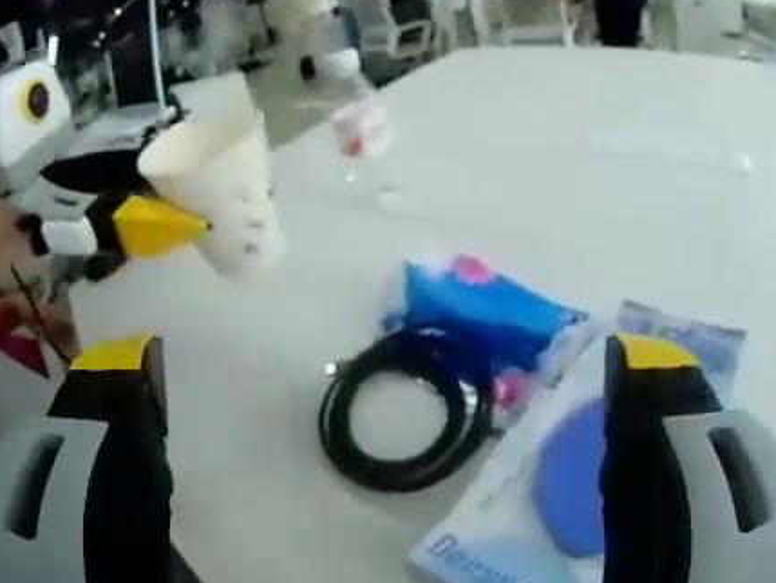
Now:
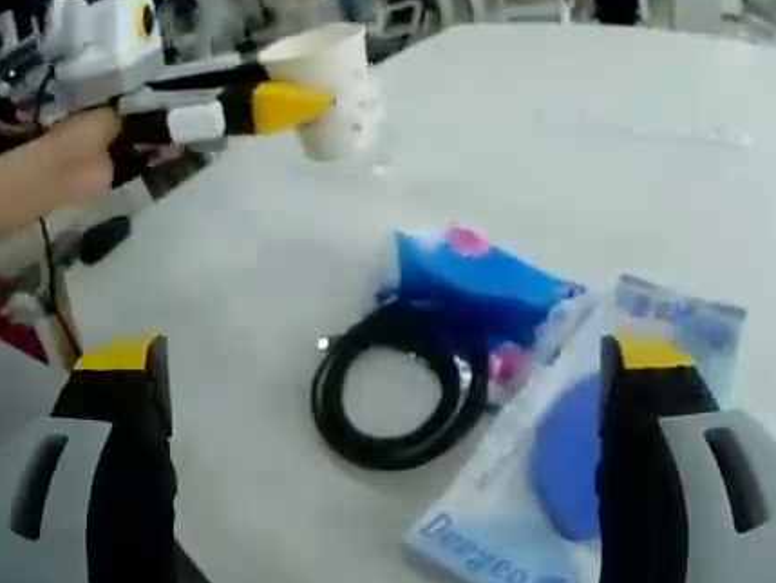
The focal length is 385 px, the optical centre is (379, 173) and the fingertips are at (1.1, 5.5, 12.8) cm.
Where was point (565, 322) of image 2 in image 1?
[568, 348]
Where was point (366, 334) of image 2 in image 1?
[373, 359]
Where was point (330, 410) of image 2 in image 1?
[337, 434]
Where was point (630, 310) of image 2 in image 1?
[633, 331]
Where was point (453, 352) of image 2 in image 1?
[458, 377]
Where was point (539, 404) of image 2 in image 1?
[543, 428]
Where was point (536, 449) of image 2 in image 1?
[540, 471]
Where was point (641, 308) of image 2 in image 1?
[644, 330]
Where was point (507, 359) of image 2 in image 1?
[511, 384]
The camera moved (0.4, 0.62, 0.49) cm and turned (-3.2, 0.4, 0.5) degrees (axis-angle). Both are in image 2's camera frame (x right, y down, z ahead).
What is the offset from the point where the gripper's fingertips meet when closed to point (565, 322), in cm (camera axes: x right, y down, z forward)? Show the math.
In image 1: (568, 348)
Lens distortion: too large to triangulate
Depth ≈ 19.4 cm
Right of the camera ≈ 10.9 cm
Down from the camera ≈ 8.7 cm
Offset = (right, down, depth) - fingertips = (10.9, 8.7, 19.4) - (1.1, 5.5, 12.8) = (9.8, 3.2, 6.6) cm
Is that point where the fingertips would close? no
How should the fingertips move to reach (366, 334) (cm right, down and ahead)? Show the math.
In image 1: (373, 359)
Lens distortion: too large to triangulate
Depth ≈ 24.3 cm
Right of the camera ≈ -0.9 cm
Down from the camera ≈ 10.8 cm
Offset = (right, down, depth) - fingertips = (-0.9, 10.8, 24.3) - (1.1, 5.5, 12.8) = (-2.0, 5.3, 11.5) cm
Is that point where the fingertips would close? no
